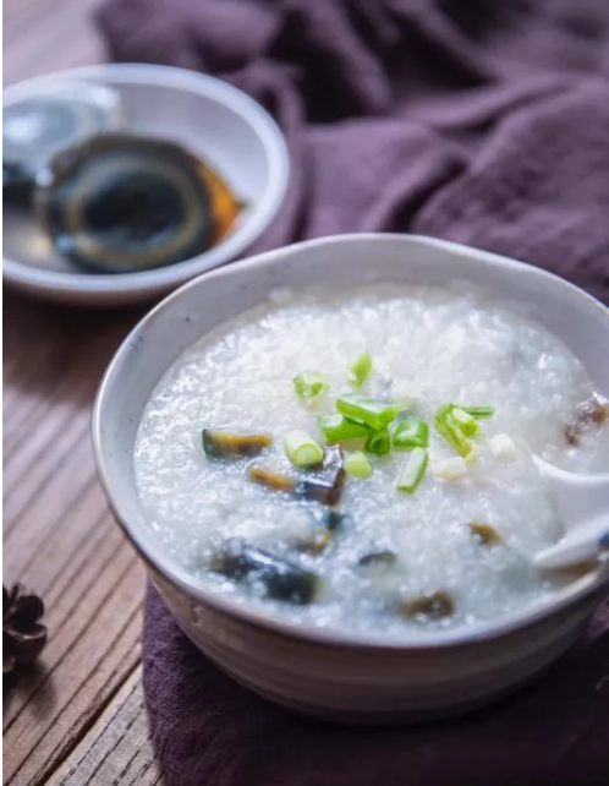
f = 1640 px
Give the true size of the chopped green onion located at (367, 410) along its longest axis. -> Approximately 1.2 cm.
Estimate the sliced century egg located at (130, 203)'s real width, not how big it looks in the image. -> Approximately 3.8 cm.
What does the chopped green onion located at (367, 410) measure across? -> Approximately 0.5 cm.
